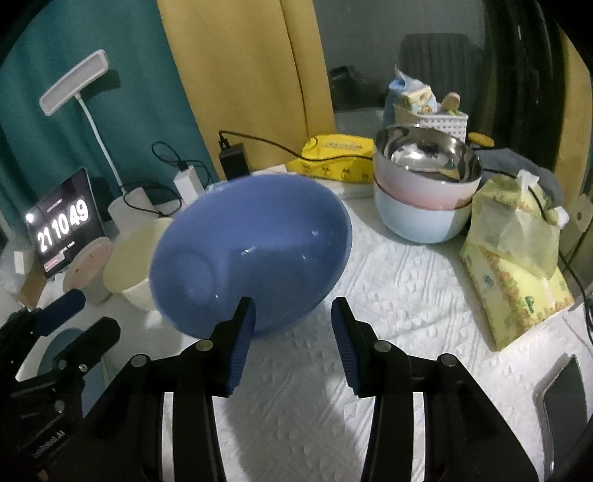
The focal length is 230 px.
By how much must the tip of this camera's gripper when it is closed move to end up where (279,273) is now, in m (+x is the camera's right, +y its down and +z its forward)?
(-0.015, -0.006, 0.094)

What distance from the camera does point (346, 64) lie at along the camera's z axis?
0.437 m

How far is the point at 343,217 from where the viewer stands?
16.5 cm

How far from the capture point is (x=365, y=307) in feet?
0.629

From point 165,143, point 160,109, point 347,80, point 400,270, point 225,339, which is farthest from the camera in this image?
point 347,80

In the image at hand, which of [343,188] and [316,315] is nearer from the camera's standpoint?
[316,315]

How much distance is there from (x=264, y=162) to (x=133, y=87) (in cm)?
28.0

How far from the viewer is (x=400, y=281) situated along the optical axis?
20.2cm

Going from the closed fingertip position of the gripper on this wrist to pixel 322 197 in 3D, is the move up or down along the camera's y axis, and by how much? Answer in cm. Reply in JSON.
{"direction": "up", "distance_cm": 7.5}

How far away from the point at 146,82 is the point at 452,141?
1.468 ft

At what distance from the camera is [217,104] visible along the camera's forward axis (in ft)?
0.931

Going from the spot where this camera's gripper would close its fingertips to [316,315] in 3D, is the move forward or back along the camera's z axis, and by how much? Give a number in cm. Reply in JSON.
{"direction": "forward", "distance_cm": 6.8}

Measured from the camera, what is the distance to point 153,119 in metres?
0.298

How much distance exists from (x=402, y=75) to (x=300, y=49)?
165 millimetres

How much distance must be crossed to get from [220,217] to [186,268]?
0.207ft

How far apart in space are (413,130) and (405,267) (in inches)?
5.91

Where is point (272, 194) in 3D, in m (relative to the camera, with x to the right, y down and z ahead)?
(-0.021, -0.047, 0.223)

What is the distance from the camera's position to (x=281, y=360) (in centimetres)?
17.2

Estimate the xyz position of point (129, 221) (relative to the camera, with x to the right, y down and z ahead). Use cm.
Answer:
(-30.2, -3.7, 33.9)

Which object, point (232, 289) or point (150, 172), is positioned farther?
point (150, 172)

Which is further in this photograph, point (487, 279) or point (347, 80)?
point (347, 80)

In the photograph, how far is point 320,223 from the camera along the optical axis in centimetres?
20.6

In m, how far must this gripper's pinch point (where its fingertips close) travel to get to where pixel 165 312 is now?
0.087

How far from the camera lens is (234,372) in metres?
0.069

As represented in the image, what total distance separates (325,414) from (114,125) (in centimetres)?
49.3

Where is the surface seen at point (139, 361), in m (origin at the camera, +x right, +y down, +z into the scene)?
(-0.057, 0.044, 0.061)

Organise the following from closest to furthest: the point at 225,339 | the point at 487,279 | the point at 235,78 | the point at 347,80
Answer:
1. the point at 225,339
2. the point at 487,279
3. the point at 235,78
4. the point at 347,80
